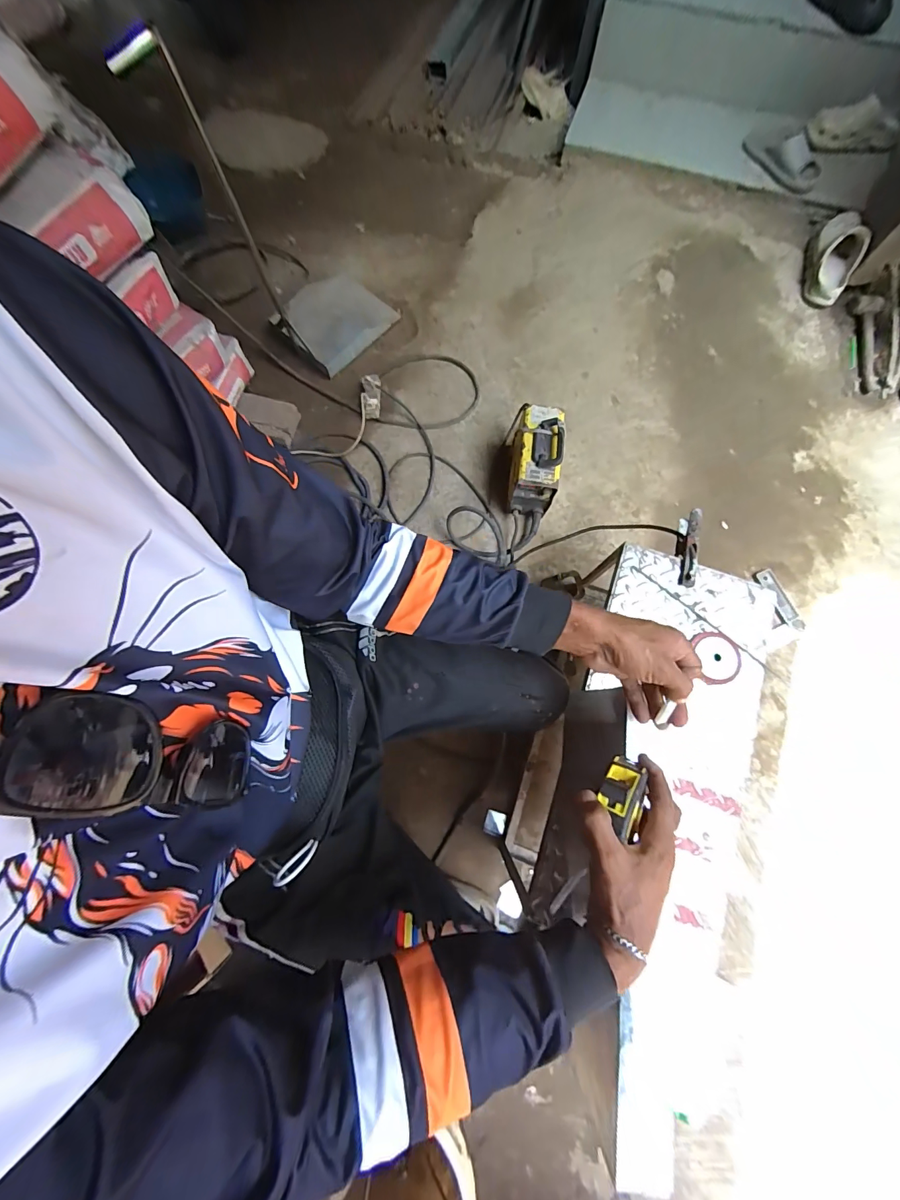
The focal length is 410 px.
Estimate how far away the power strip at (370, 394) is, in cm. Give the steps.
Edges: (370, 374), (372, 420)
Physical size ≈ 13.0 cm
Apparent size = √((372 − 370)² + (420 − 374)²) = 46 px
Distance from the camera = focal length × physical size ÷ apparent size = 410 × 13.0 ÷ 46 = 115.9 cm
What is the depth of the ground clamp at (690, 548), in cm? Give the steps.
Edges: (692, 509), (685, 587)
Physical size ≈ 15.6 cm
Apparent size = √((692 − 685)² + (587 − 509)²) = 78 px
Distance from the camera = focal length × physical size ÷ apparent size = 410 × 15.6 ÷ 78 = 82.0 cm
